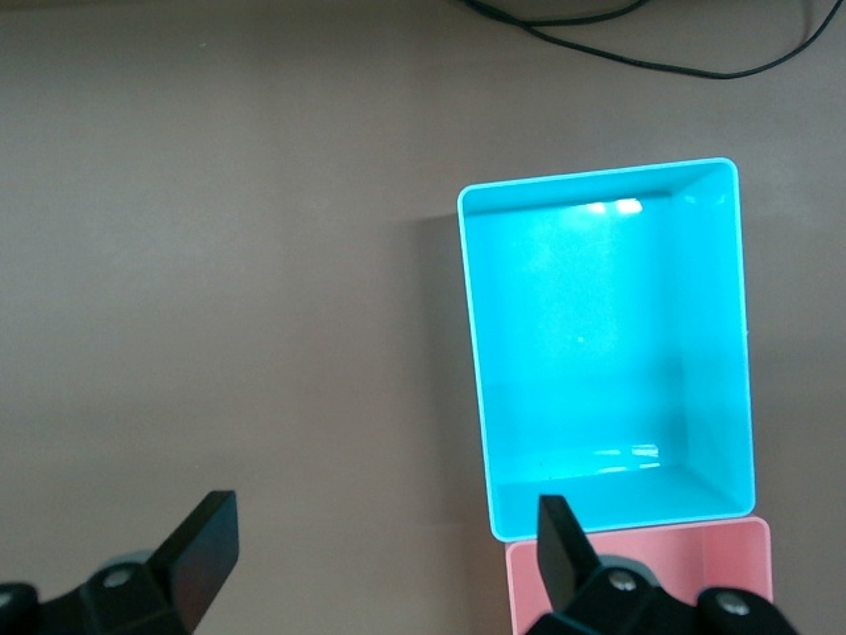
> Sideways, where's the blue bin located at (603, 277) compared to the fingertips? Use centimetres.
right by 20cm
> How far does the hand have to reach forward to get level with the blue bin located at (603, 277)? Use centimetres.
about 38cm
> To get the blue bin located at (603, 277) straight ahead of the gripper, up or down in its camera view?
up
